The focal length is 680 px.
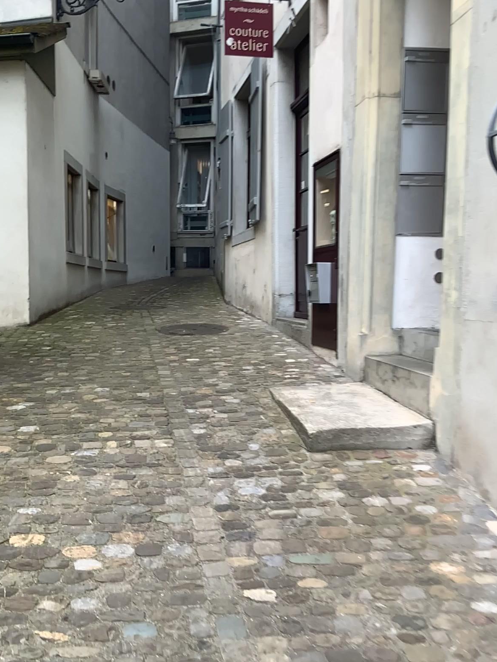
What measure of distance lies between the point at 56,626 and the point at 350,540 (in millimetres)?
1119

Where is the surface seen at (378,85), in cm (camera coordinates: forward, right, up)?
(451, 85, 161)

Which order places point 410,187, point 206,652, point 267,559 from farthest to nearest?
point 410,187, point 267,559, point 206,652

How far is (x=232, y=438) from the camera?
355cm

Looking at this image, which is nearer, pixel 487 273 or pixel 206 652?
pixel 206 652

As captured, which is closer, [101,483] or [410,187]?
[101,483]

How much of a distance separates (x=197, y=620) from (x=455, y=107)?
2.47 meters

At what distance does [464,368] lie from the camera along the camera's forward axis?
10.3 ft

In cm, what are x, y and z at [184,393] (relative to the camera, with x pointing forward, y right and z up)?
(433, -41, -40)

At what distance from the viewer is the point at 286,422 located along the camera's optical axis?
12.5ft

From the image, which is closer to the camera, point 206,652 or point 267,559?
point 206,652

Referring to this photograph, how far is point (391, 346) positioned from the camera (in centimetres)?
460

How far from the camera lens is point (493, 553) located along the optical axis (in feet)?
8.30

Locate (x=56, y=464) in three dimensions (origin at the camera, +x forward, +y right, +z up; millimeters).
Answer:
(3147, -895, -622)

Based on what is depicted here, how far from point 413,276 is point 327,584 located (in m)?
2.80

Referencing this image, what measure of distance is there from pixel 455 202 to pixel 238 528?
1.78m

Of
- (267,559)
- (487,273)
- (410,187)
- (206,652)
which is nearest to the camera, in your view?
(206,652)

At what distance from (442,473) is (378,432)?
0.43 metres

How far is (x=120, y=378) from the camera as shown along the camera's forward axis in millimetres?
4724

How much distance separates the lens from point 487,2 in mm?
2955

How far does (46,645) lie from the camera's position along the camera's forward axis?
1.93 meters

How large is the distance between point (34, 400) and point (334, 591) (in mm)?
2525

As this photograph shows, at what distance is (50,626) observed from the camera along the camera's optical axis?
201 cm
